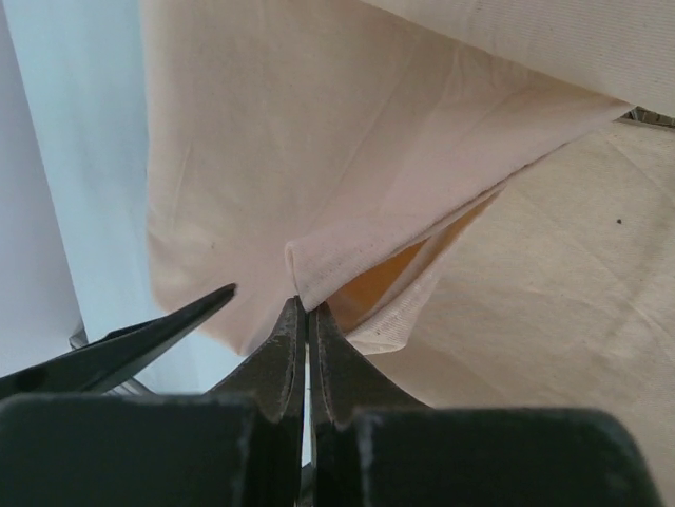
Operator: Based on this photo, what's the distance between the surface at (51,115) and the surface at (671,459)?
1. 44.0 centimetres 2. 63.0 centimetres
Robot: 2.
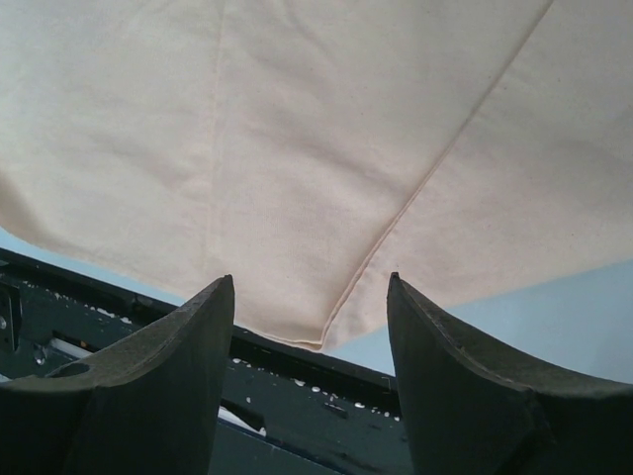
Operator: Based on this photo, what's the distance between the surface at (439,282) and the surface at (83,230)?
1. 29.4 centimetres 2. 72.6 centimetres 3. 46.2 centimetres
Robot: 1.
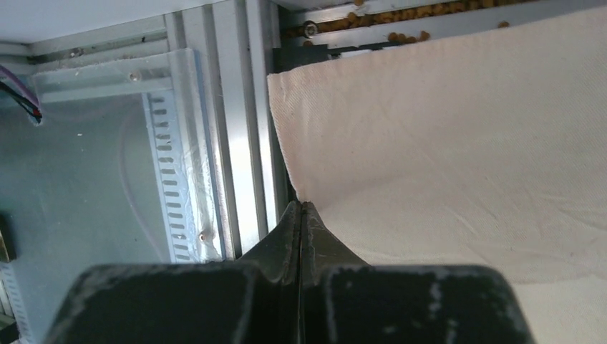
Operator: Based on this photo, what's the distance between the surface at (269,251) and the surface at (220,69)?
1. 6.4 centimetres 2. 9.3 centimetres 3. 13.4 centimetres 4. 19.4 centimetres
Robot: 4.
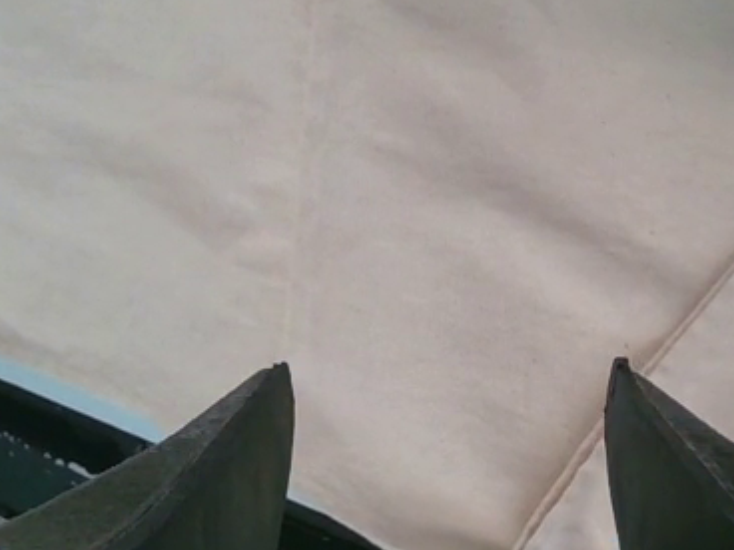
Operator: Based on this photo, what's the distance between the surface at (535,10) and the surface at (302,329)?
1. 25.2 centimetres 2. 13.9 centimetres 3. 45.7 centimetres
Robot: 2.
